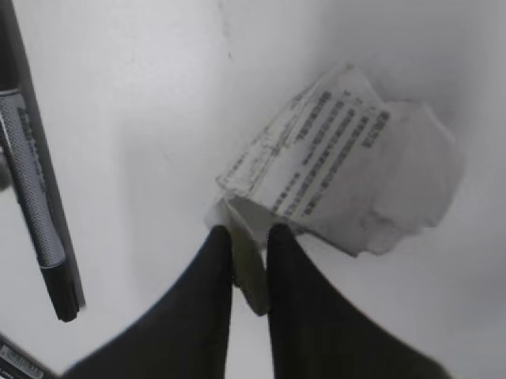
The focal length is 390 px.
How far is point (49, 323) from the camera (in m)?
0.160
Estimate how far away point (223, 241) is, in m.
0.106
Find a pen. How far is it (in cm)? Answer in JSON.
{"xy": [35, 173], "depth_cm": 12.6}
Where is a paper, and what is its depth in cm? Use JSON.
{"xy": [341, 170], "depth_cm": 10.9}
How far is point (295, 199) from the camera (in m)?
0.110
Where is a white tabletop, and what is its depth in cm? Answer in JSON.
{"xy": [134, 95], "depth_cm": 12.0}
